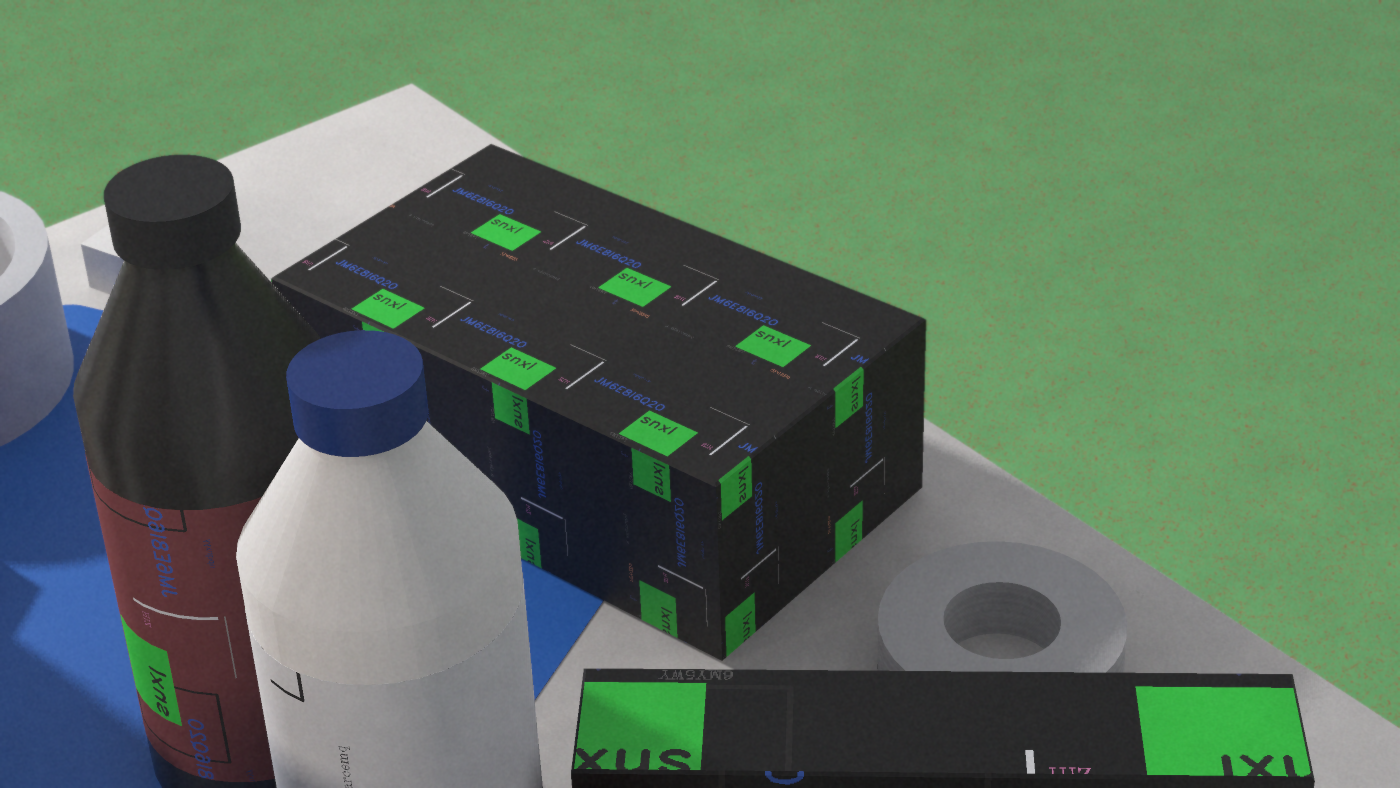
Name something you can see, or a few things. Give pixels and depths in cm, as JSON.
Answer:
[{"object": "bottle", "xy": [187, 457], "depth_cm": 60.3}]

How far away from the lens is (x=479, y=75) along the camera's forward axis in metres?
2.85

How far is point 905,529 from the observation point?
76.5 cm

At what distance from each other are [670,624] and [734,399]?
67 millimetres

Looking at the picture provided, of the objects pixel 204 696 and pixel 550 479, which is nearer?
pixel 204 696

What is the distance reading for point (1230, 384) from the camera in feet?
7.67

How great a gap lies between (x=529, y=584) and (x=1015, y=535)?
0.14 metres

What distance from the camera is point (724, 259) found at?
77.0 cm

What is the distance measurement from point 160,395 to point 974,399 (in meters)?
1.77

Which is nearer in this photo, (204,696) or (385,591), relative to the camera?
(385,591)

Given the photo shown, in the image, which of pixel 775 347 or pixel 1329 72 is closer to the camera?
pixel 775 347

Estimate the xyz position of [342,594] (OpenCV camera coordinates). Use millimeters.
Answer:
(-79, 44, 566)

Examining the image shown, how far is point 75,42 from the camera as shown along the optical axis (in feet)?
9.67

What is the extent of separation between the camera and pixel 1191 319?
242.5cm

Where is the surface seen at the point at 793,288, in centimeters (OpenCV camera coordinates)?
(2.8, -3.1, 75.6)

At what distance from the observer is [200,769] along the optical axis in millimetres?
665

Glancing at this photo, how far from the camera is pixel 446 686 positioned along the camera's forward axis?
58.2cm

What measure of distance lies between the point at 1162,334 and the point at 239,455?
6.175ft
